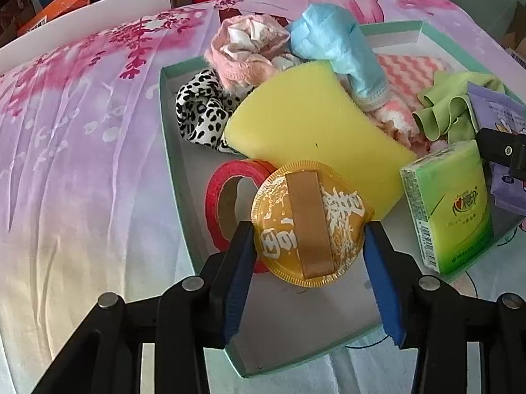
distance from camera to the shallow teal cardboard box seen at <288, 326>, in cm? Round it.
~13 cm

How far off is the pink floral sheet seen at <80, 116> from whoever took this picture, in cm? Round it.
~22 cm

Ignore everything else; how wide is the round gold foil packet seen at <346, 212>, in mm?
~50 mm

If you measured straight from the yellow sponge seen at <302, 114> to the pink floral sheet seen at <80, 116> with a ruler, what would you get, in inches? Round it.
~9 in

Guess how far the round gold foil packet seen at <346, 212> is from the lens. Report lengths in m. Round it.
~0.12 m

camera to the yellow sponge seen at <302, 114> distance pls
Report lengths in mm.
~156 mm

